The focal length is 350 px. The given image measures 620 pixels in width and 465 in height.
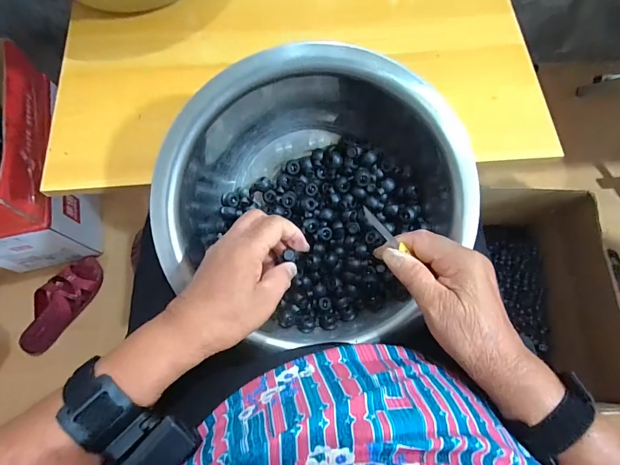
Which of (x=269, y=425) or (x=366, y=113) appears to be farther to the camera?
(x=366, y=113)

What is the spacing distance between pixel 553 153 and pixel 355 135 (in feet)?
0.763

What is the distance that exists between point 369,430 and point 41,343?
885mm

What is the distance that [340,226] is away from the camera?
0.391 meters

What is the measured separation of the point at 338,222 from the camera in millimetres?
393

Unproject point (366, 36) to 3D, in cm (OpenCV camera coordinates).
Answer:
(9.9, -34.2, 61.7)

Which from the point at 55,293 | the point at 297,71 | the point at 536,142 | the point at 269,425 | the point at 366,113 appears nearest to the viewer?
the point at 269,425

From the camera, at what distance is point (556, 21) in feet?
3.080

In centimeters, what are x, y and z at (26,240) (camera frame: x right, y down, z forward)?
(-60.1, 1.7, 75.2)

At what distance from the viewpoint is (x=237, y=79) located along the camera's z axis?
29.9 centimetres

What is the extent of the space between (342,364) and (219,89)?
0.245 m

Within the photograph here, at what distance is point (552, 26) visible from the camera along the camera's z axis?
955 millimetres

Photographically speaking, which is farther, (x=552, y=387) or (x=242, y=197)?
(x=242, y=197)

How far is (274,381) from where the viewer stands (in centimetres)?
26.6

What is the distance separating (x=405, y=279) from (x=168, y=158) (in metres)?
0.224

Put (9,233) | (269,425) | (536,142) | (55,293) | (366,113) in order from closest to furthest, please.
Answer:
1. (269,425)
2. (366,113)
3. (536,142)
4. (9,233)
5. (55,293)

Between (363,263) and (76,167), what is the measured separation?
34.6 cm

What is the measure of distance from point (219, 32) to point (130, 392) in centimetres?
51.4

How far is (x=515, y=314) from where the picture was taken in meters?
0.770

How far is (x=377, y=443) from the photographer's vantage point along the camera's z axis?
0.647ft

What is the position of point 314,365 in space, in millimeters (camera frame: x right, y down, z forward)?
(3, 102, 272)

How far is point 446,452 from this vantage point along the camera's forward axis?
0.644 feet

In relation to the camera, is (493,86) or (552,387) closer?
(552,387)
